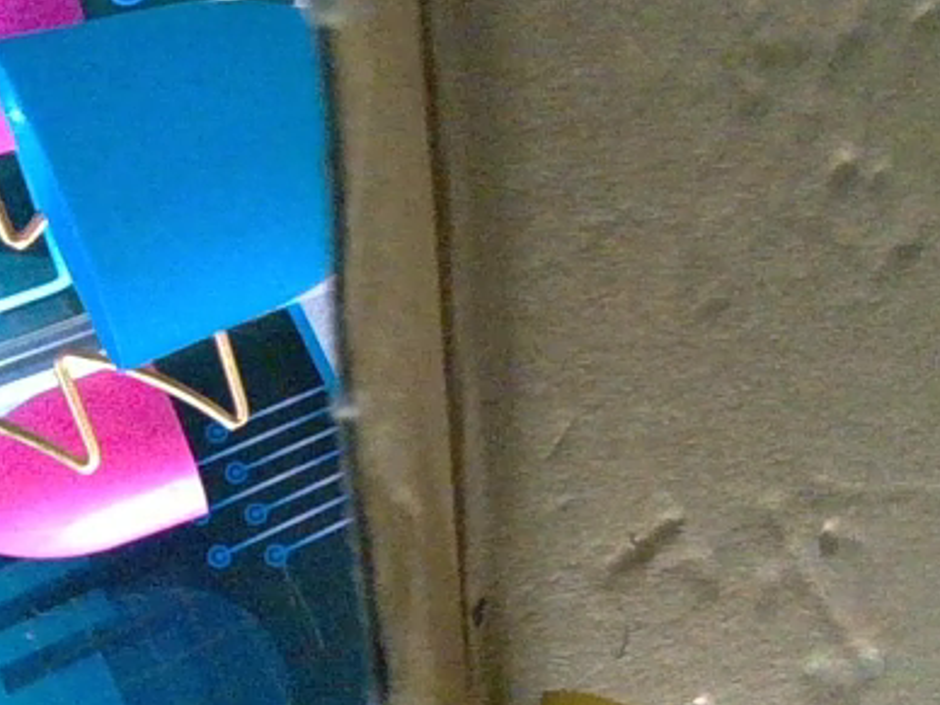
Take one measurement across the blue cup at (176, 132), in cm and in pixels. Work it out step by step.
Actual size ≈ 7.5 cm
Endpoints: (136, 10), (239, 320)
Apparent size = √((239 − 136)² + (320 − 10)²) = 327 px
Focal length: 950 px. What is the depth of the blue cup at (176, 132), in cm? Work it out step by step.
Depth = focal length × actual size ÷ apparent size = 950 × 7.5 ÷ 327 = 21.8 cm
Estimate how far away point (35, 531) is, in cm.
41.0
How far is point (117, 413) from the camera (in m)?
0.413
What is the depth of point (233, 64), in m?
0.216
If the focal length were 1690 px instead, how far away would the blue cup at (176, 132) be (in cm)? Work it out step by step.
Depth = focal length × actual size ÷ apparent size = 1690 × 7.5 ÷ 327 = 38.8 cm
